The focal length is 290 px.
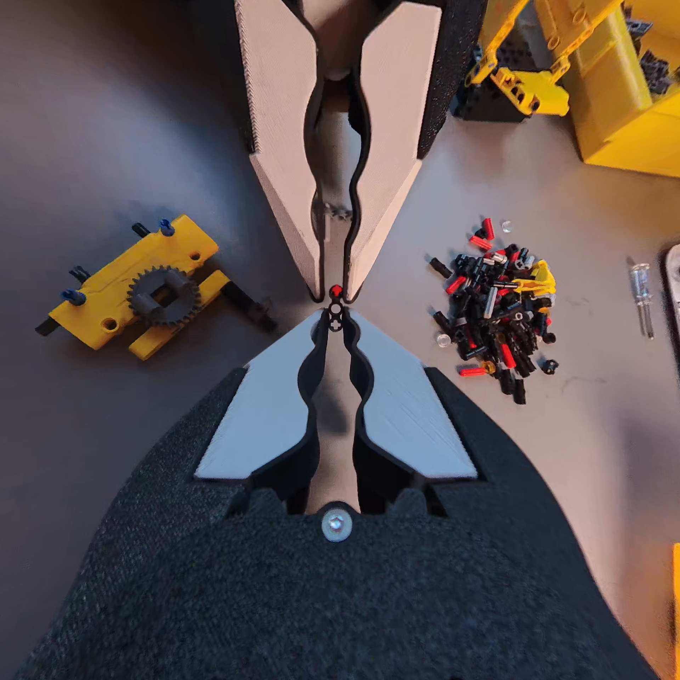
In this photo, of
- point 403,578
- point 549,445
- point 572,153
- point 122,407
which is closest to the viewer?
point 403,578

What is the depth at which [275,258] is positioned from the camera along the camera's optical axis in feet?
0.54

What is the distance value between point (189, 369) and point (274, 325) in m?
0.05

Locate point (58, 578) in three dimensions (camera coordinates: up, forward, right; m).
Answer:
(-0.097, 0.116, -0.114)

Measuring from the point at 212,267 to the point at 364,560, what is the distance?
152 mm

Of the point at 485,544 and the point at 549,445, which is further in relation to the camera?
the point at 549,445

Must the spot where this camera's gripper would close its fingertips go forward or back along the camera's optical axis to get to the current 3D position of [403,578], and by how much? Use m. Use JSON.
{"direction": "back", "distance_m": 0.108}

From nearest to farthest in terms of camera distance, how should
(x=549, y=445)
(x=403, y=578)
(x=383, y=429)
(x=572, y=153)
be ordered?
(x=403, y=578) < (x=383, y=429) < (x=549, y=445) < (x=572, y=153)

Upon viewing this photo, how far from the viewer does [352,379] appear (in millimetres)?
116

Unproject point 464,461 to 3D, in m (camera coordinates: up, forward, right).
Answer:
(-0.028, 0.067, 0.029)

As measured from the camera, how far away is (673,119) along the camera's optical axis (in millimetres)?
198

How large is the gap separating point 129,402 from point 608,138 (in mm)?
354

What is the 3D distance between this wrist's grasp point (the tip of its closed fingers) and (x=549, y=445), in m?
0.16

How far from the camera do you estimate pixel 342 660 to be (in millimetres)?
38

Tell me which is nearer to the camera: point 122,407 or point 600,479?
point 122,407

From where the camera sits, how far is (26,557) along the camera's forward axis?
0.12 m

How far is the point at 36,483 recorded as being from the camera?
0.12 meters

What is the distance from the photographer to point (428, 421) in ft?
0.25

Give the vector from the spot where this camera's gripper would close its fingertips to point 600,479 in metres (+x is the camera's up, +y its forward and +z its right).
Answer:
(-0.105, 0.032, 0.169)

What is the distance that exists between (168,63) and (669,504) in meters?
0.43

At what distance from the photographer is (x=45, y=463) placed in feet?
0.40

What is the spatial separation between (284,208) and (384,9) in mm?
72

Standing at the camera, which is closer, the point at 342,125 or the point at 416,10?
the point at 416,10

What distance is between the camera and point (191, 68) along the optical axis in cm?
17.7

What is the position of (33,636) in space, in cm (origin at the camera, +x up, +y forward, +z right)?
(-11.5, 11.1, -11.9)

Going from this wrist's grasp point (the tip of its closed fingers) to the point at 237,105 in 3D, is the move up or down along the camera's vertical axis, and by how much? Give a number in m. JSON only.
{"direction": "up", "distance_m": 0.067}
